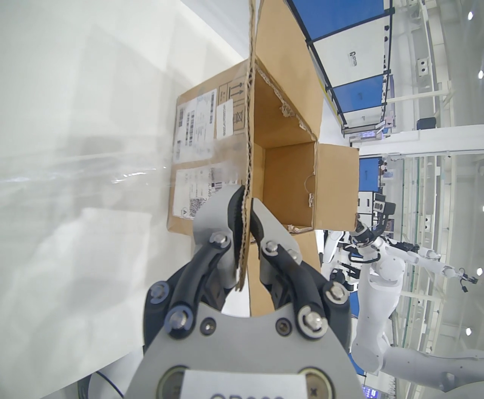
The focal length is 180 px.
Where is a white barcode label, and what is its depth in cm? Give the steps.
Location: (195, 116)
Edge pixels: (192, 161), (197, 97)
Size in pixels = sqrt((197 - 192)^2 + (161 - 97)^2) = 64 px
Physical size: about 9.8 cm
Depth = focal length * physical size / size in pixels = 180 * 9.8 / 64 = 27.6 cm
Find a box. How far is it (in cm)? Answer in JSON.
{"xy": [262, 146], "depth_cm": 52.0}
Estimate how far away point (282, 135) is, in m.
0.447
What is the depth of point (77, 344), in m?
0.207
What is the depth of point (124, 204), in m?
0.252
